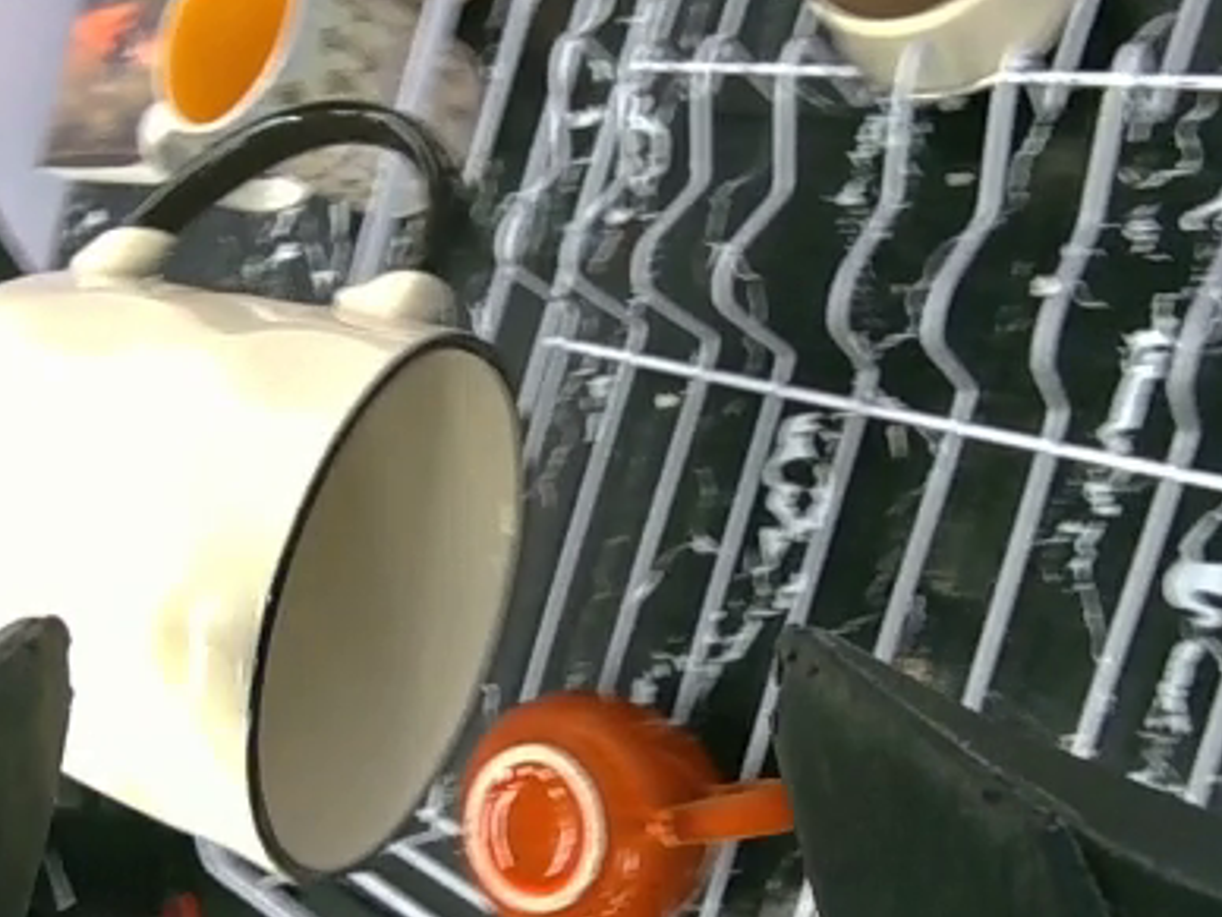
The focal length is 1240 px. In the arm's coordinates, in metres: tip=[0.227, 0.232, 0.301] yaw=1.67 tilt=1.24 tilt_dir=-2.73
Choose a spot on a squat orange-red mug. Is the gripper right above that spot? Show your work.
Squat orange-red mug: at (593, 798)
Where the gripper would land: (1080, 743)
Gap right in the image ≈ -0.115 m
Gap up in the image ≈ -0.015 m
Image right, in the arm's axes = (cos(yaw), sin(yaw)) = (cos(1.67), sin(1.67)) = (-0.099, 0.995)
Image up, in the arm's axes = (-sin(yaw), cos(yaw)) = (-0.995, -0.099)
Move = gap right * image right + gap up * image up = -0.115 * (-0.099, 0.995) + (-0.015) * (-0.995, -0.099) = (0.026, -0.113) m
Target = tip + move = (0.227, 0.232) + (0.026, -0.113) = (0.253, 0.119) m
Length of the move = sqrt(0.026^2 + (-0.113)^2) = 0.116 m
Lined up (within 0.02 m)? 0.116 >= 0.02, so no
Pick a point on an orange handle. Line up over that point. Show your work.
Orange handle: at (748, 811)
Where the gripper would land: (1080, 743)
Gap right in the image ≈ -0.079 m
Gap up in the image ≈ -0.018 m
Image right, in the arm's axes = (cos(yaw), sin(yaw)) = (cos(1.67), sin(1.67)) = (-0.099, 0.995)
Image up, in the arm's axes = (-sin(yaw), cos(yaw)) = (-0.995, -0.099)
Move = gap right * image right + gap up * image up = -0.079 * (-0.099, 0.995) + (-0.018) * (-0.995, -0.099) = (0.026, -0.077) m
Target = tip + move = (0.227, 0.232) + (0.026, -0.077) = (0.253, 0.155) m
Length of the move = sqrt(0.026^2 + (-0.077)^2) = 0.081 m
Lined up before moving (within 0.02 m)? 0.081 >= 0.02, so no
